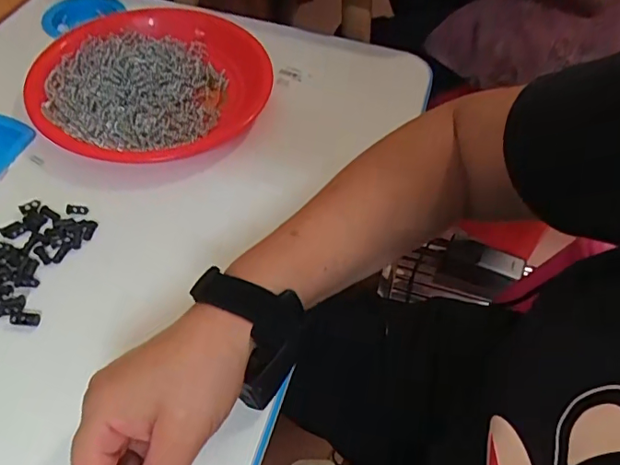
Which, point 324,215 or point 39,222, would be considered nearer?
point 324,215

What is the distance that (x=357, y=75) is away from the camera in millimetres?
675

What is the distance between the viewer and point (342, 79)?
2.230ft

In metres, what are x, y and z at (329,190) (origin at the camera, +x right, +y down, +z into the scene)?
(0.012, -0.028, 0.337)

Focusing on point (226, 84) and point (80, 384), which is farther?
point (226, 84)

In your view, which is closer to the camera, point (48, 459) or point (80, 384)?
point (48, 459)

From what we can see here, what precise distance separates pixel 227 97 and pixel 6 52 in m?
0.287

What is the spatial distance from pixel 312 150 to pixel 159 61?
0.432 meters

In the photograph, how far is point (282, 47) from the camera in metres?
0.628

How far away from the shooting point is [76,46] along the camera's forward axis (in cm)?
52.9

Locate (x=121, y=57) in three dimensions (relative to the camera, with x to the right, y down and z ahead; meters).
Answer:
(-0.188, -0.174, 0.507)

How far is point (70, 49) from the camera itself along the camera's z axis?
522 millimetres

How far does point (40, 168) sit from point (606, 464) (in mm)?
454

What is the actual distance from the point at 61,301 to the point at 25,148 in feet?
0.580

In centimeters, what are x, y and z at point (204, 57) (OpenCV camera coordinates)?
(-11.1, -18.3, 53.7)

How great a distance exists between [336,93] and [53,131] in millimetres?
402

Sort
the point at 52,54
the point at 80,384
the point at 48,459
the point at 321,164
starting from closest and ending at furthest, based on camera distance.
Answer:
the point at 48,459 < the point at 80,384 < the point at 52,54 < the point at 321,164

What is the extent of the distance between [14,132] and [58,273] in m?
0.185

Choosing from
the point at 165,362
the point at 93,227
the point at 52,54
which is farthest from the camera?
the point at 52,54

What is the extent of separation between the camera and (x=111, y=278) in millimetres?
387

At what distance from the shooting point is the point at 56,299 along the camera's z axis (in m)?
0.366

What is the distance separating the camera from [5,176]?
43.8 centimetres

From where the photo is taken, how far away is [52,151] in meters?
0.447
